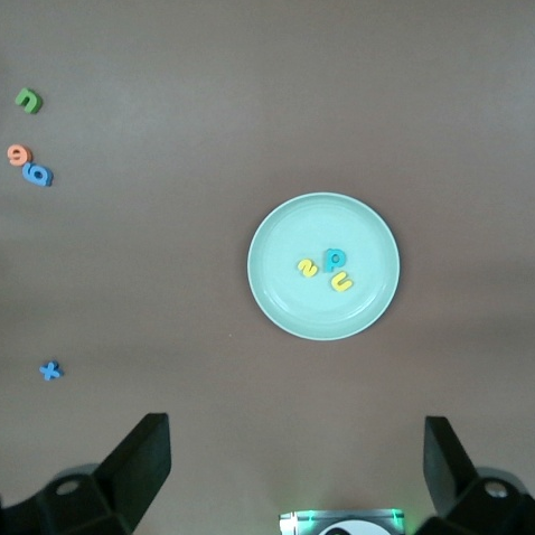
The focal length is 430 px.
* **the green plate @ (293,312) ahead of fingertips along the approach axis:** 43 cm
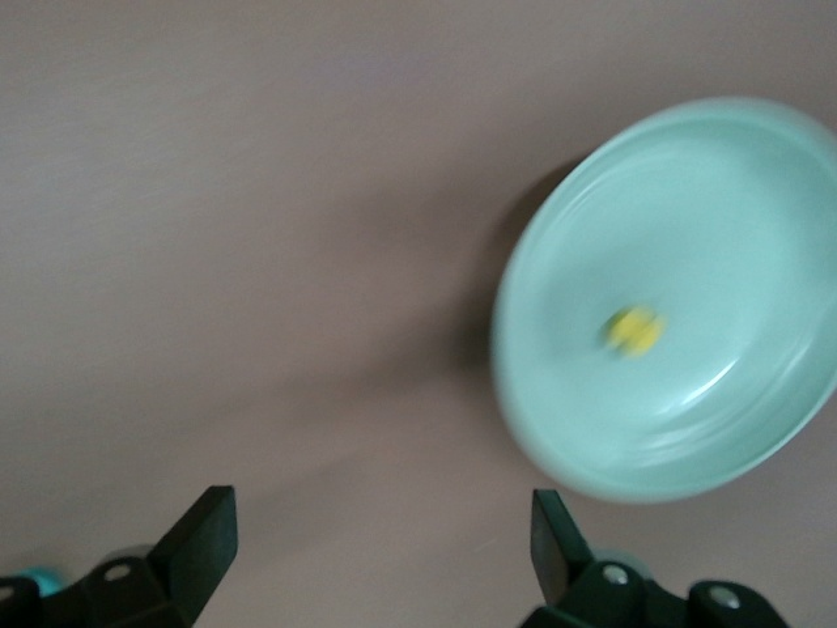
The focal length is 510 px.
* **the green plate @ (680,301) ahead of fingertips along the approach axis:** 11 cm
